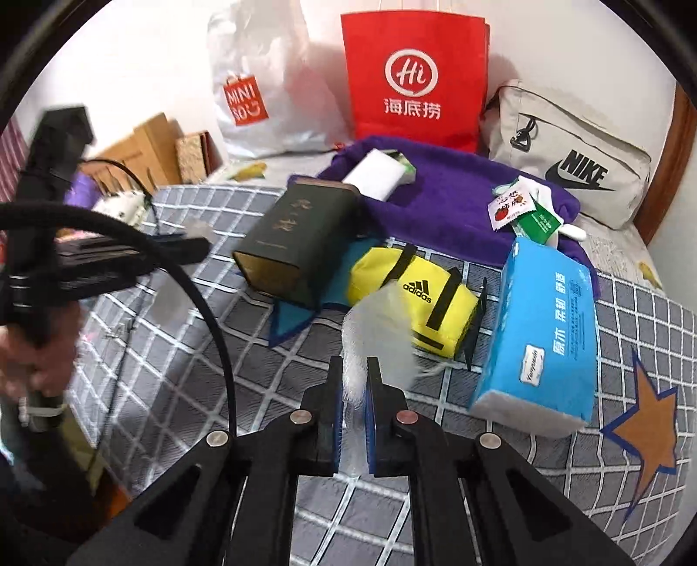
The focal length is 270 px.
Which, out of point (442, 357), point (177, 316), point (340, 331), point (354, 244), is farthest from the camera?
point (354, 244)

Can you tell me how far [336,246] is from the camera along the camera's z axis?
0.247 m

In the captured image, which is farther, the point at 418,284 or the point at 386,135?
the point at 386,135

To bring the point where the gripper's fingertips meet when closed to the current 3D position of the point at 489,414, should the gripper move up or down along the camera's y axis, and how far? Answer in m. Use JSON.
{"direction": "down", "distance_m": 0.049}

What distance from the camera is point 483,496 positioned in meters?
0.047

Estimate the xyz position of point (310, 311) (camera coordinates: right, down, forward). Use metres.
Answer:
(-0.040, 0.014, 0.246)

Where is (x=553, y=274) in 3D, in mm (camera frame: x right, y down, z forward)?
(165, -18, 178)

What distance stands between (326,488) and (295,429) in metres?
0.130

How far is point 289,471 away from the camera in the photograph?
5.4cm

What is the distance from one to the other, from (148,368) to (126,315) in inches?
3.94

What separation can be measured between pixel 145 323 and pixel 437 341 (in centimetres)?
31.2

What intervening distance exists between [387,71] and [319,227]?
0.326 metres

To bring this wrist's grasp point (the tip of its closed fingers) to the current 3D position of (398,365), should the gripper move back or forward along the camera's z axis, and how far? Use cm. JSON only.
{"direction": "forward", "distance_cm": 2.8}

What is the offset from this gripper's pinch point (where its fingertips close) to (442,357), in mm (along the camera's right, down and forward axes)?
(72, 14, 81)

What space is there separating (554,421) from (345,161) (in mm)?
387

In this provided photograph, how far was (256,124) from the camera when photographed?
380 mm

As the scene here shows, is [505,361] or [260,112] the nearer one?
[505,361]

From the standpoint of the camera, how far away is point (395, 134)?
0.407 metres

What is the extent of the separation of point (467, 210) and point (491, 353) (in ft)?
0.701

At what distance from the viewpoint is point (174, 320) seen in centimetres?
17.5

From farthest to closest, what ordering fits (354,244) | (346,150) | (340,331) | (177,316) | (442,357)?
1. (346,150)
2. (354,244)
3. (340,331)
4. (442,357)
5. (177,316)

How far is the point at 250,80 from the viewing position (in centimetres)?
30.5

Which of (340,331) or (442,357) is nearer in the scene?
(442,357)

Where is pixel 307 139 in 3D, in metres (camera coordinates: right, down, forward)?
(-0.082, -0.279, 0.414)

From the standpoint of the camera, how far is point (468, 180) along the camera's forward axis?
36.0cm

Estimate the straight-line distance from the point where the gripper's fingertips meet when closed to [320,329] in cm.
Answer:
10.8

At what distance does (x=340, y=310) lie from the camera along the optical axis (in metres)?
0.242
